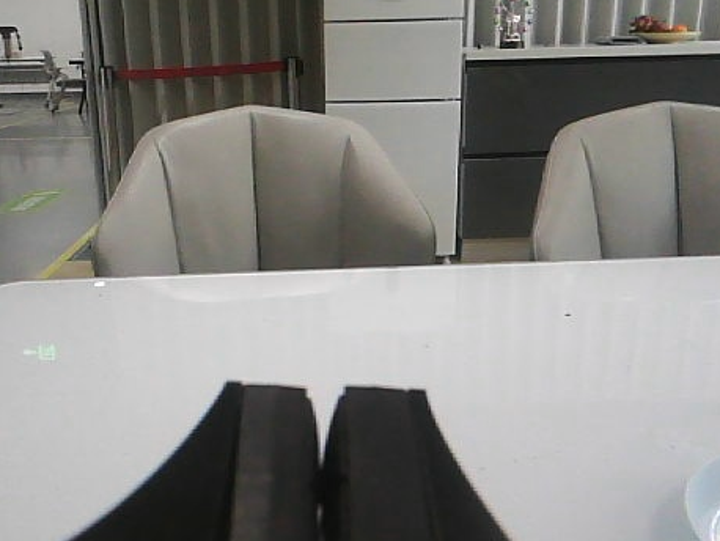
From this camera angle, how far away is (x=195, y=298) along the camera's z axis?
2.712 ft

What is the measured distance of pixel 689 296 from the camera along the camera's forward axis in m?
0.82

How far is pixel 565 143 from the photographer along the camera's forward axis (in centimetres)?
113.0

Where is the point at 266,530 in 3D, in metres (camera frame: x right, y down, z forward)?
(-0.010, 0.028, 0.083)

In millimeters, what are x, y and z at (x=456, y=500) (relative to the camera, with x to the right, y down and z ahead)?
(11, 26, 89)

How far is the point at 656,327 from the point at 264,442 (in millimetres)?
704

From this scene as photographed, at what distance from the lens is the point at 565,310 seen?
0.78 m

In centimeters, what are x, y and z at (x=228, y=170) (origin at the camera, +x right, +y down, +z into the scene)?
(-20.3, -15.4, 118.2)

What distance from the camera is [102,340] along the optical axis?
71.1cm

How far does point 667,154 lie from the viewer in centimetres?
114.8

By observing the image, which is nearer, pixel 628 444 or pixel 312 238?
pixel 628 444

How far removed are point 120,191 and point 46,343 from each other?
1.440ft

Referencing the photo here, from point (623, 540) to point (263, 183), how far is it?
0.87 m

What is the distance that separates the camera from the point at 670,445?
53.2 centimetres

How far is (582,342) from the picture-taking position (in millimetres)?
707

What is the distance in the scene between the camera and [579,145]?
1121 mm

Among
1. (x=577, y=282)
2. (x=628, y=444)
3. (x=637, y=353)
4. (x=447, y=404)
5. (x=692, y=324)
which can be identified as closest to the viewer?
(x=628, y=444)

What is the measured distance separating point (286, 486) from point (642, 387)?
57.6 cm

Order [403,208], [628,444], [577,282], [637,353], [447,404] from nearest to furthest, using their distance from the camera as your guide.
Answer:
[628,444]
[447,404]
[637,353]
[577,282]
[403,208]

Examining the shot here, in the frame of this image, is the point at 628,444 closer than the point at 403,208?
Yes

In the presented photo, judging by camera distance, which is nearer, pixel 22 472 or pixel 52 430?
pixel 22 472

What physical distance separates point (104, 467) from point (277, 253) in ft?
2.34

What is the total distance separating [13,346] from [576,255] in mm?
722
